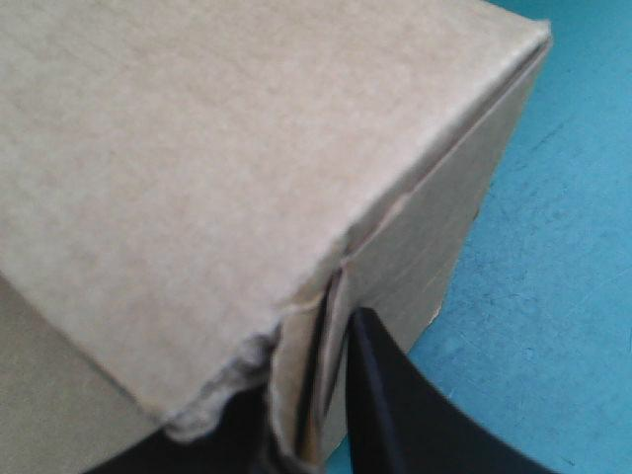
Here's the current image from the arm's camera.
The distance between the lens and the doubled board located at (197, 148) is 93 mm.
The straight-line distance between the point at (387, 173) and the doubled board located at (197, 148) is 36 mm.
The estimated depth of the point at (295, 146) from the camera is 94 mm.
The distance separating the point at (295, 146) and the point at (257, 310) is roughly 33 mm.
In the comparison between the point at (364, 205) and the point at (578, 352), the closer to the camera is the point at (364, 205).
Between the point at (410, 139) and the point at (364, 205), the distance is 17 mm.
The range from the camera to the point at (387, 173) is 90 mm.
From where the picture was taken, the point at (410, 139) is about 94 mm away.
